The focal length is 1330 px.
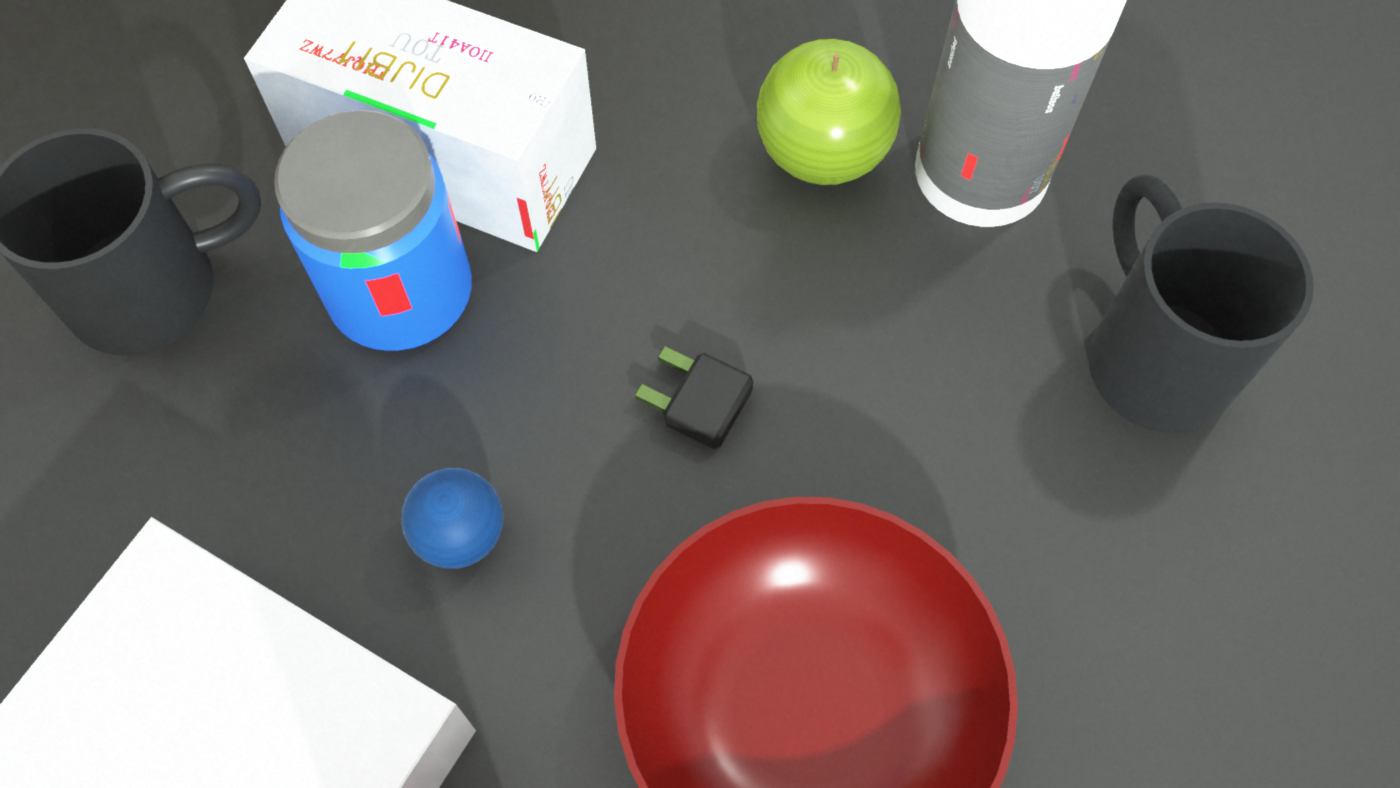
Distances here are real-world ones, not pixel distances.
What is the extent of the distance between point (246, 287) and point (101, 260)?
89 millimetres

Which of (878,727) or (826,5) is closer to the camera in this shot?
(878,727)

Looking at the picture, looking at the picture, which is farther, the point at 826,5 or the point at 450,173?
the point at 826,5

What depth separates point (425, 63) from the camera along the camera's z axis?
0.600m

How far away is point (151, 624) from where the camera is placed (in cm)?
51.5

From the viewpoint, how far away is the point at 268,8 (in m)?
0.713

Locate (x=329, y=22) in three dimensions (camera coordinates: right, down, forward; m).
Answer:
(-0.170, -0.171, 0.610)

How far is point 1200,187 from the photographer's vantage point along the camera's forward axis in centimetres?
66.5

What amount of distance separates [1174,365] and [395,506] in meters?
0.342

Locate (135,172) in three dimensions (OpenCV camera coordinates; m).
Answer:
(-0.256, -0.100, 0.602)

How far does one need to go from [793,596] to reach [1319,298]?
299 millimetres

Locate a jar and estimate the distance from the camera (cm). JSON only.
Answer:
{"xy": [374, 228], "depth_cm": 53.6}

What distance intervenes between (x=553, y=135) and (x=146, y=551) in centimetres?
25.0

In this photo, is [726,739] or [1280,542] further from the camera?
[1280,542]

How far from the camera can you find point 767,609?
1.858 ft

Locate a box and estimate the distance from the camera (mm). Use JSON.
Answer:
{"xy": [450, 90], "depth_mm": 594}

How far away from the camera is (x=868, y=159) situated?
0.629m

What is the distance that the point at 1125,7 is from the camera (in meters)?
0.714

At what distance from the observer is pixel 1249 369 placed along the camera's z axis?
55.4cm
